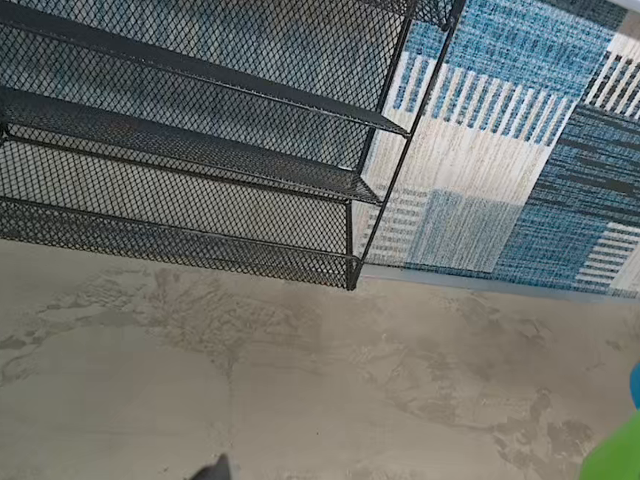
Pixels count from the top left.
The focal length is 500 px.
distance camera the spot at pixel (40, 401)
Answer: 44.8 cm
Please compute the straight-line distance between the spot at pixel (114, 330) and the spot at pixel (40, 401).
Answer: 7.5 cm
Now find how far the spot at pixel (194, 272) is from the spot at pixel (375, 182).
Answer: 21.3 cm
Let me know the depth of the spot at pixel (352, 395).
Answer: 49.1 cm
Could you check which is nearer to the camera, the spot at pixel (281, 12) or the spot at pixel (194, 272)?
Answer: the spot at pixel (281, 12)
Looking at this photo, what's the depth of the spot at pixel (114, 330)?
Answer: 50.3 cm
